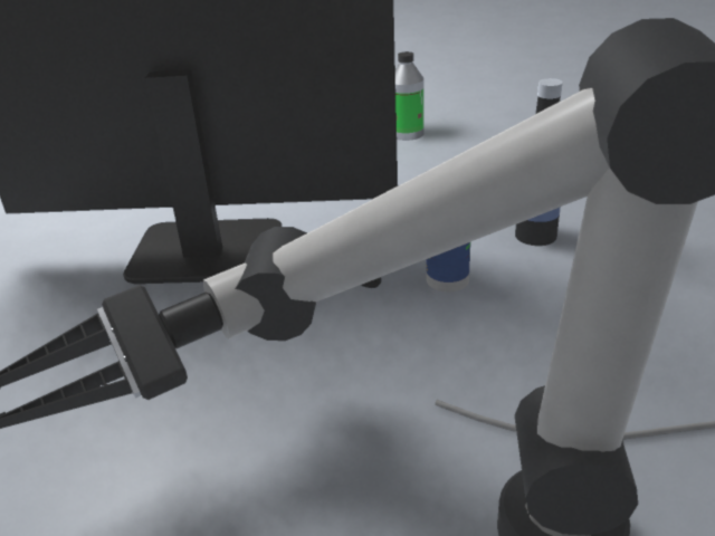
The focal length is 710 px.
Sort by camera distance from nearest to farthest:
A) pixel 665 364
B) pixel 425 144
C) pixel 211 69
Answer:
1. pixel 665 364
2. pixel 211 69
3. pixel 425 144

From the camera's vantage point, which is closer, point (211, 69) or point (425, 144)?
point (211, 69)

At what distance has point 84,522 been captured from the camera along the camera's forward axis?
0.66m

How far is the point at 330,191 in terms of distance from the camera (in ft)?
3.31

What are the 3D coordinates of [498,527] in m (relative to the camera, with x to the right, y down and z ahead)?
(0.122, 0.225, 0.623)

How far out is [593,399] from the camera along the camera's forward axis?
502 millimetres

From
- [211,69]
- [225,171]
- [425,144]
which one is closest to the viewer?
[211,69]

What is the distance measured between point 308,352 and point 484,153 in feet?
1.44

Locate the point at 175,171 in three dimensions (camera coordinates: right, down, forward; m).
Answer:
(-0.249, -0.133, 0.966)

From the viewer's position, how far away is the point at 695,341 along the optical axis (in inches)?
33.11

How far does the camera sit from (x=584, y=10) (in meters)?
2.15

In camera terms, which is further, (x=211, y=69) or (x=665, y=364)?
(x=211, y=69)

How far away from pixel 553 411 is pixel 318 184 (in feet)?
1.83

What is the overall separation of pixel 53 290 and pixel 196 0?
453 millimetres

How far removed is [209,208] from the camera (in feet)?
3.27

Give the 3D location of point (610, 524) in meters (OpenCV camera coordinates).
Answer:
(0.192, 0.195, 0.550)

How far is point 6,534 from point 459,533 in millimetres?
420

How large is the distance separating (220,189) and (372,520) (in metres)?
0.54

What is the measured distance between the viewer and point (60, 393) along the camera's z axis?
0.62 meters

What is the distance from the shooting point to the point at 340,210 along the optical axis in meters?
1.16

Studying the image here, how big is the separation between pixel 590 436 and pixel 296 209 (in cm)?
73.9

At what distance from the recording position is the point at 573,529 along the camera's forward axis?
55.8 centimetres
